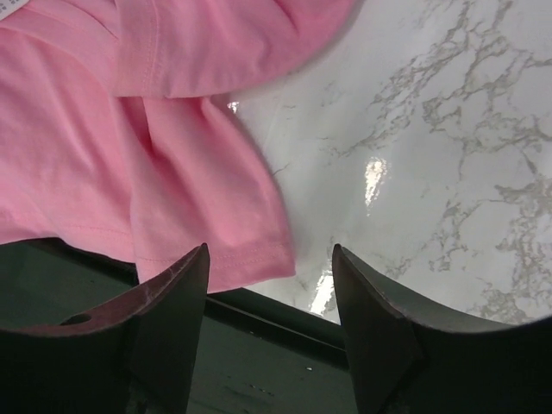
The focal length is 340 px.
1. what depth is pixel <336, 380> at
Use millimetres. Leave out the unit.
220
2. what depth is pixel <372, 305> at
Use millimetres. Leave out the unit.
89
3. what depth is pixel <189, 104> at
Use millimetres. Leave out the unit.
185
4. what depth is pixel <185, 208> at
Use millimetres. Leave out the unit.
195
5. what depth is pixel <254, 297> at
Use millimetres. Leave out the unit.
219
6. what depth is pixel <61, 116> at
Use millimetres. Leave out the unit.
206
